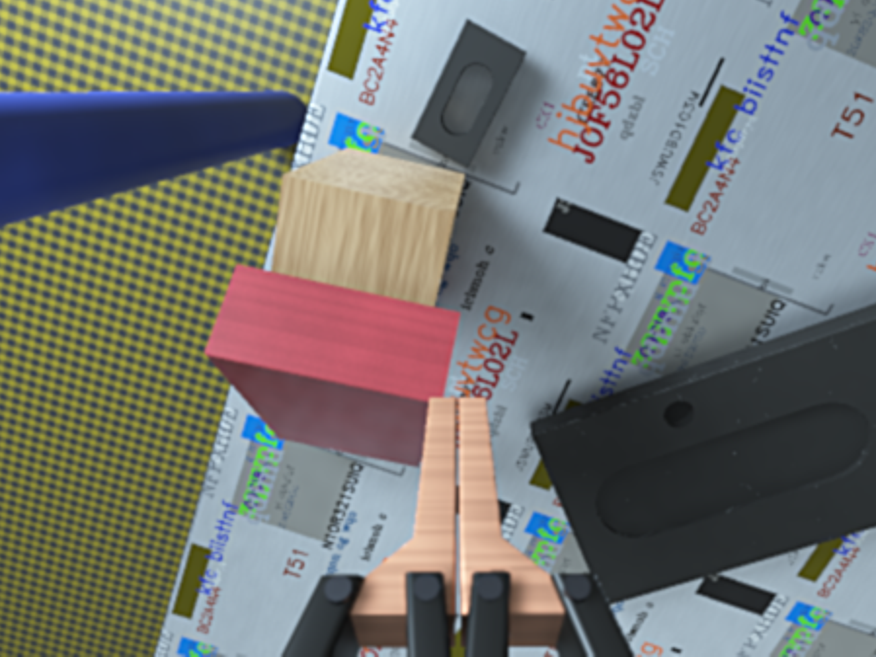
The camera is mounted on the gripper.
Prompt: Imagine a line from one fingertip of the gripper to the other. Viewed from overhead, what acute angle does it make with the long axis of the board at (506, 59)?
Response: Approximately 63 deg

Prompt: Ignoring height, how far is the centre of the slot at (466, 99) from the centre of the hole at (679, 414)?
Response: Approximately 8.0 inches

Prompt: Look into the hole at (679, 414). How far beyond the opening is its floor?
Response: Approximately 0.3 inches

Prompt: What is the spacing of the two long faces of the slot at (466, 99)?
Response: Approximately 0.6 inches

